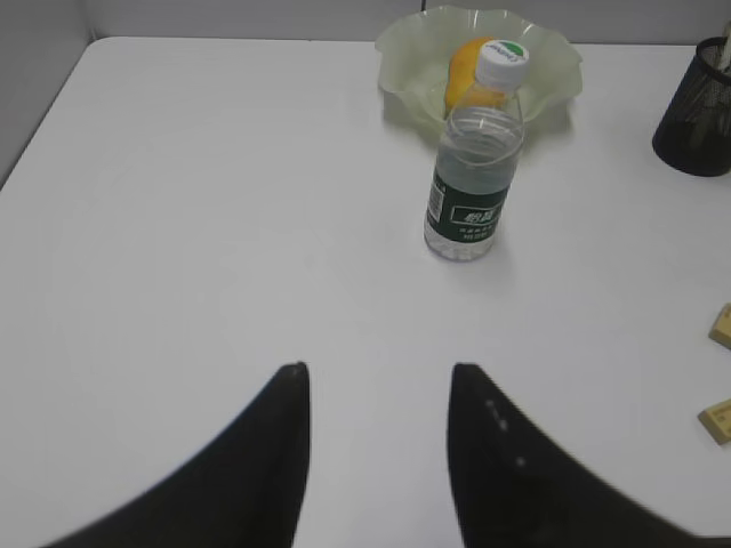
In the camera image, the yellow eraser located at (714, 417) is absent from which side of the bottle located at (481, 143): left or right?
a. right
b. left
b. left
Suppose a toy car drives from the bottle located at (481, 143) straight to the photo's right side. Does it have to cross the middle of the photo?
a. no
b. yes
a. no
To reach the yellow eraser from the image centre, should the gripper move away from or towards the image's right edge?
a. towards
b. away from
a. towards
